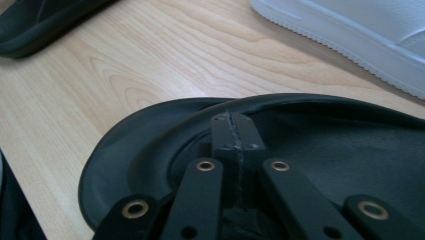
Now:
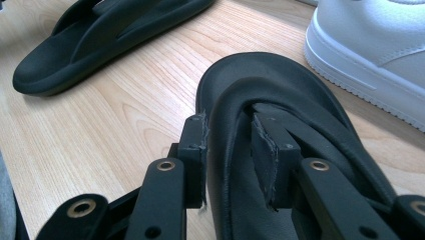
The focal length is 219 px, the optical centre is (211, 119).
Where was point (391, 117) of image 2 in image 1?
[318, 45]
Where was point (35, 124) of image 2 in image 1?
[10, 82]
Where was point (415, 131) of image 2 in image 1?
[334, 53]
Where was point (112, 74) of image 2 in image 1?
[80, 34]
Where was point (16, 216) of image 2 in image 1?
[0, 157]
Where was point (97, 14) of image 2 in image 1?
out of view
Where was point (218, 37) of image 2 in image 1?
out of view
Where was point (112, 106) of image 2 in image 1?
[81, 60]
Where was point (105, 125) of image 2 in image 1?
[75, 76]
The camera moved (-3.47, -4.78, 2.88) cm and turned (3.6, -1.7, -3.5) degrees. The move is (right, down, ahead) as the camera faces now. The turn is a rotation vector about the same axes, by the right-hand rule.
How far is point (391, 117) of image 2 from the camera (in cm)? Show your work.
In image 1: (318, 45)
Lens distortion: small
Corrected for the turn = (318, 45) rotated by (-3.6, 1.7, 3.5) degrees = (328, 66)
Parallax in x = 328 - 391 = -63 px
Pixels from centre = 328 - 211 = 117 px
Depth = (focal length × move right - pixels from centre × move ahead) / parallax = (219 × (-3.47) - 117 × 2.88) / (-63) = (-759.93 - 336.96) / (-63) = -1096.89 / (-63) = 17.4 cm
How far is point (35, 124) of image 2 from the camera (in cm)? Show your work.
In image 1: (10, 82)
Lens distortion: small
Corrected for the turn = (10, 82) rotated by (-3.6, 1.7, 3.5) degrees = (26, 85)
Parallax in y = 85 - 124 = -39 px
Pixels from centre = 85 - 119 = -34 px
Depth = (focal length × move down - pixels from centre × move ahead) / parallax = (219 × (-4.78) - (-34) × 2.88) / (-39) = (-1046.82 - (-97.92)) / (-39) = -948.9 / (-39) = 24.3 cm
